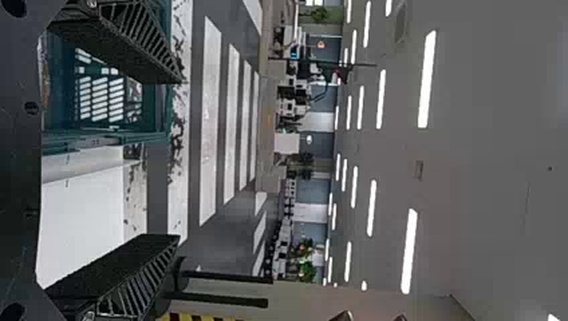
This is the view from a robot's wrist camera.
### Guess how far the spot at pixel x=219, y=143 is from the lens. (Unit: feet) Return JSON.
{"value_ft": 12.2}

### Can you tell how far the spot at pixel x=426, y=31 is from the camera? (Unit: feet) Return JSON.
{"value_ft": 13.3}

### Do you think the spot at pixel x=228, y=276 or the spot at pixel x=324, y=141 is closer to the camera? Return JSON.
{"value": "spot at pixel x=228, y=276"}

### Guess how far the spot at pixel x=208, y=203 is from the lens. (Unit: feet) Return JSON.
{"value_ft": 11.3}

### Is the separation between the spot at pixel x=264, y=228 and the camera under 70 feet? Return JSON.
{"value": true}

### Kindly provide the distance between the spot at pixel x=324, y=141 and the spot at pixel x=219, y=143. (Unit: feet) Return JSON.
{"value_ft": 32.7}

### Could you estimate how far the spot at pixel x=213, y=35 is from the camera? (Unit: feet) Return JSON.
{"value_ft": 10.6}

